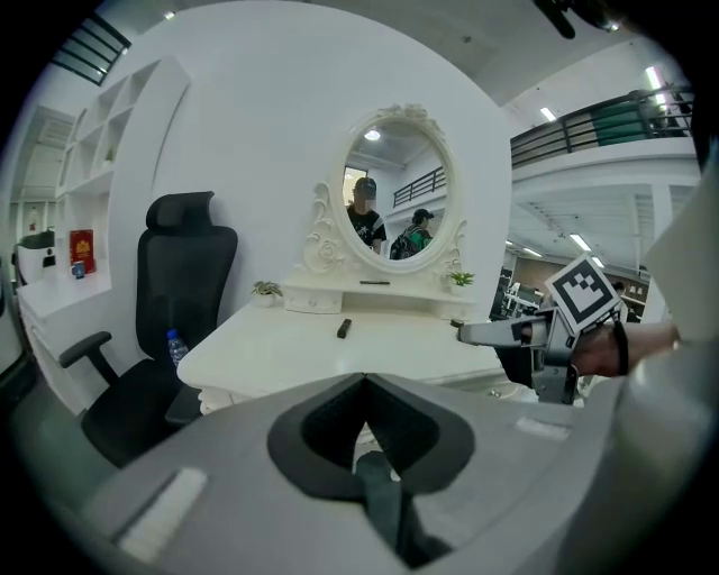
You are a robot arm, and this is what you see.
1. What's the range from the camera to the point at (488, 283)?
~0.779 metres
2. From the camera's point of view, is the point at (321, 155) more than 1 metre away?
no
3. Of the two, the point at (487, 152) and the point at (361, 343), which is closest to the camera?
the point at (361, 343)
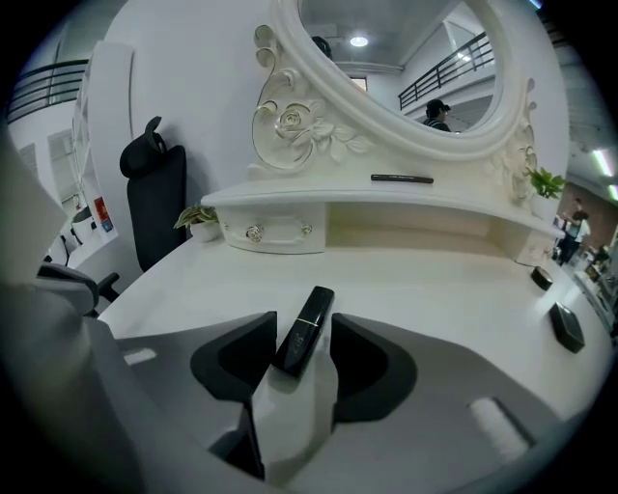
4. What's the range from the camera to the point at (288, 142)?
~0.223 metres
5. From the camera's point of view, is the point at (437, 248) more than 0.4 metres away?
no
6. Of the two, the point at (274, 156) and the point at (250, 325), which is closest to the camera?
the point at (250, 325)
